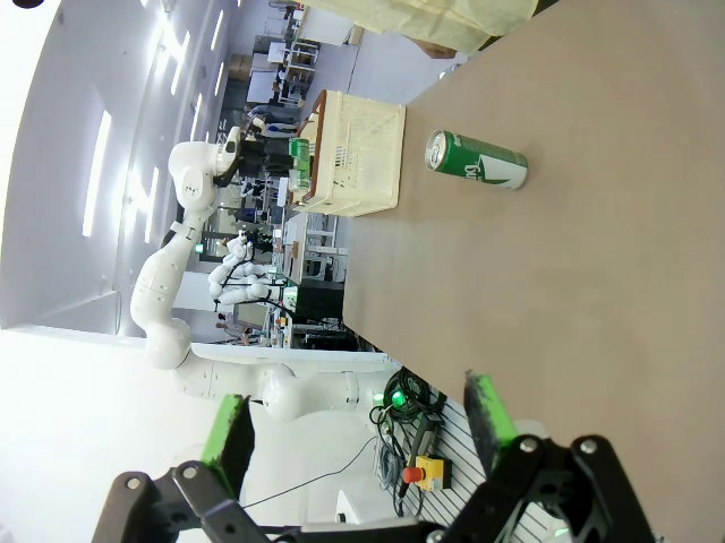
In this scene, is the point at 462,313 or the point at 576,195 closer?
the point at 576,195

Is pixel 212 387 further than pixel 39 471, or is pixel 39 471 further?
pixel 39 471

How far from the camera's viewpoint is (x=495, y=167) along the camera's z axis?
1.585 feet

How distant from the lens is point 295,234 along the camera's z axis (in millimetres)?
3443

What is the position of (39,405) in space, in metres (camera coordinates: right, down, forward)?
(-1.600, 0.623, 1.472)

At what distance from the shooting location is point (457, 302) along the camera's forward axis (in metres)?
0.66

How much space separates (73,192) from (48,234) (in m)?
0.48

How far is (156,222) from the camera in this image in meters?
5.07

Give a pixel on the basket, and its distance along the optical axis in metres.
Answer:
[357, 153], 0.890 metres

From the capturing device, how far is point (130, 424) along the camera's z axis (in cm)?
161.5

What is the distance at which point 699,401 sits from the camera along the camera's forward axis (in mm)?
248

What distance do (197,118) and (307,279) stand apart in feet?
10.32

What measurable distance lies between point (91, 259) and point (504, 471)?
13.092 ft

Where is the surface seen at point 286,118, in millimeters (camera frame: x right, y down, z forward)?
(-1117, -2379, 5545)

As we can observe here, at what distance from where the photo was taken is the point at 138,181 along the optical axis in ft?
13.49

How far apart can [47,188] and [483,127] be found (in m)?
2.81

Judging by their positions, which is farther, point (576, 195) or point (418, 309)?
point (418, 309)

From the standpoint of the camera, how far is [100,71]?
2.46m
